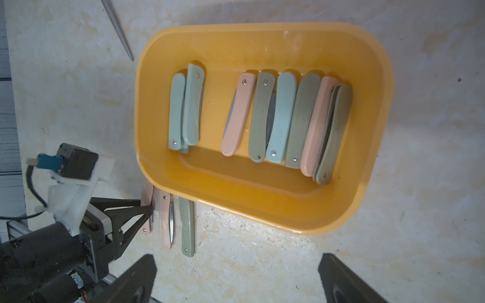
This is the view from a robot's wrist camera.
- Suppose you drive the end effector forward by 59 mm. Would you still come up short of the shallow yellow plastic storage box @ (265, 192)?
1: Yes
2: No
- 1
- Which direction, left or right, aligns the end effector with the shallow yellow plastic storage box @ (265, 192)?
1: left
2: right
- 2
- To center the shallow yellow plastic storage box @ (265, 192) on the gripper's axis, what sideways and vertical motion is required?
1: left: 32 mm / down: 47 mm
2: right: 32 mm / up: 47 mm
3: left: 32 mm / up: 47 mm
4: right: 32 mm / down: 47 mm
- 4
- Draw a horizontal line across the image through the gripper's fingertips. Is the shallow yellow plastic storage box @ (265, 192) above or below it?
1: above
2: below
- 1
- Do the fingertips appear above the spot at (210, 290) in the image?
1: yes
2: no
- 1
